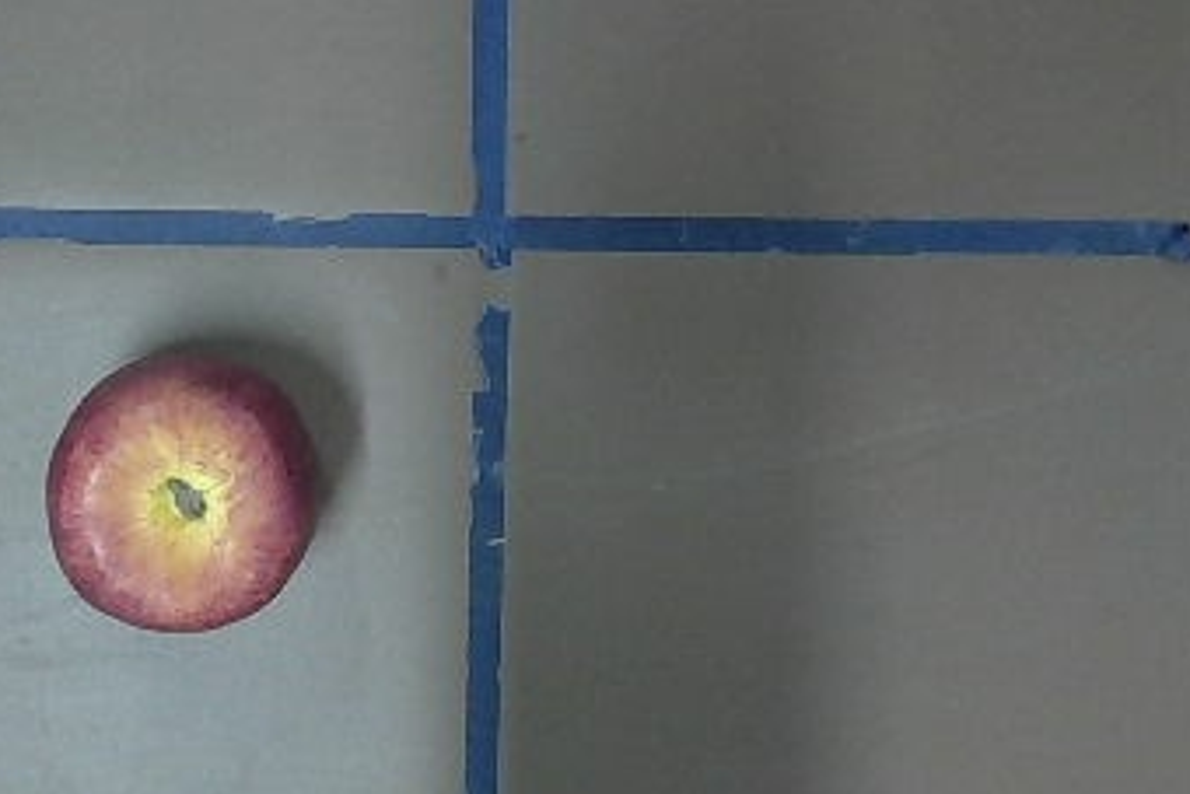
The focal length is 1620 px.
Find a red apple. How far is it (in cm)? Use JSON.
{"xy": [180, 484], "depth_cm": 42.2}
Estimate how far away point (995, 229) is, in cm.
46.7
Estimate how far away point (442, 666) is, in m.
0.486
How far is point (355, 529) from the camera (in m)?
0.482
